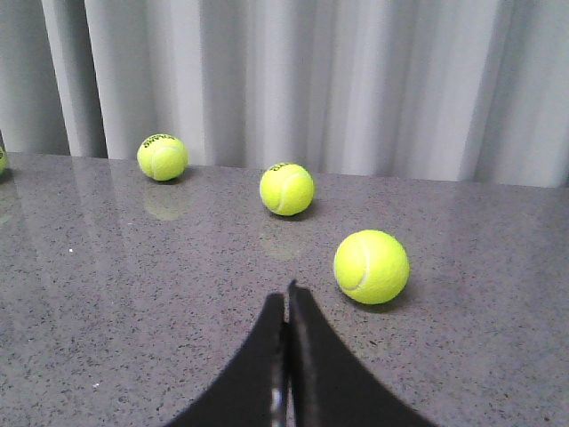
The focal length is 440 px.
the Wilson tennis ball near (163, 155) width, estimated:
6.8 centimetres
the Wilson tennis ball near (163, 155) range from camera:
60.3 centimetres
